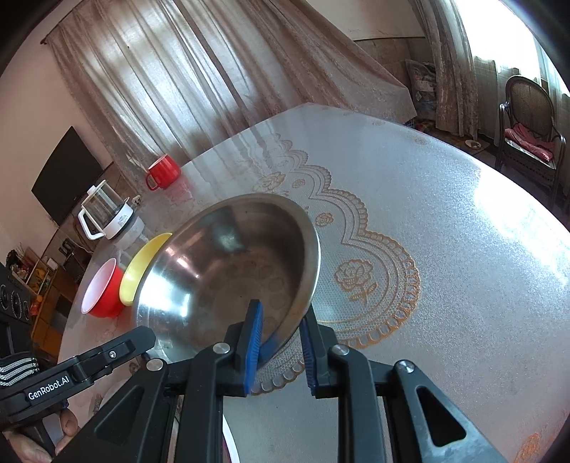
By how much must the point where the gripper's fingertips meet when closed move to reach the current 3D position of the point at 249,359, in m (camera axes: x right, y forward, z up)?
(-0.013, -0.054, -0.005)

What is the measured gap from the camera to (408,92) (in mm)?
1232

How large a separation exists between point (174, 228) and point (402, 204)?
37.6 cm

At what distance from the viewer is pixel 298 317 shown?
106 millimetres

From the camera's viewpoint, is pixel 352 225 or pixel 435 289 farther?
pixel 352 225

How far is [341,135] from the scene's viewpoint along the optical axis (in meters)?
0.362

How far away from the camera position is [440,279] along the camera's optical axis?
0.455ft

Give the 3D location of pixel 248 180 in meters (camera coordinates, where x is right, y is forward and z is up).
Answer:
(-0.057, 0.377, 0.123)

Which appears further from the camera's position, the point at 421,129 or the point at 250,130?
the point at 421,129

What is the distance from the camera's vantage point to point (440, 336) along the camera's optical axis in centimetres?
11.3

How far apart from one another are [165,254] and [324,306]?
6.41 inches

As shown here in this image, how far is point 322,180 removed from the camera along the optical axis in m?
0.285

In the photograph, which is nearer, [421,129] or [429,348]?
[429,348]

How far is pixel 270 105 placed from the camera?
1436 millimetres

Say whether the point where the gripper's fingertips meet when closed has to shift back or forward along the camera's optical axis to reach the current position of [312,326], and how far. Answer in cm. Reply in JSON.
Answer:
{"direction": "back", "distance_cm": 3.6}

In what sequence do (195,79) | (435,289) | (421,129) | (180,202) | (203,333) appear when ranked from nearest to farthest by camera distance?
(435,289) → (203,333) → (180,202) → (195,79) → (421,129)

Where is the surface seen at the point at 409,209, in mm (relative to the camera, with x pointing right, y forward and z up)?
(133, 195, 41)

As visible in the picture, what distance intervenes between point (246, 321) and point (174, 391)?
0.156 ft

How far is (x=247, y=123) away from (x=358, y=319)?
5.821 feet

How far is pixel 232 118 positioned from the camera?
4.904 feet

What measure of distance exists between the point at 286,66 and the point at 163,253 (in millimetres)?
1649

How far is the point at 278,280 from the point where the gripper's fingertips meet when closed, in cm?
5.0

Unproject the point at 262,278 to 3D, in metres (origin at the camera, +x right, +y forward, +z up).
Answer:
(-0.016, 0.189, -0.026)

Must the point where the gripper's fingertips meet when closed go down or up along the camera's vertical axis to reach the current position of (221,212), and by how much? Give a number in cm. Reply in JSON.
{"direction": "up", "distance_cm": 7.0}

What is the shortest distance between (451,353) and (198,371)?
0.500 ft

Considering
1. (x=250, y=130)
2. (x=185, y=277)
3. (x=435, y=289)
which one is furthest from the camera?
(x=250, y=130)

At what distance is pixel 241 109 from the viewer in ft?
4.756
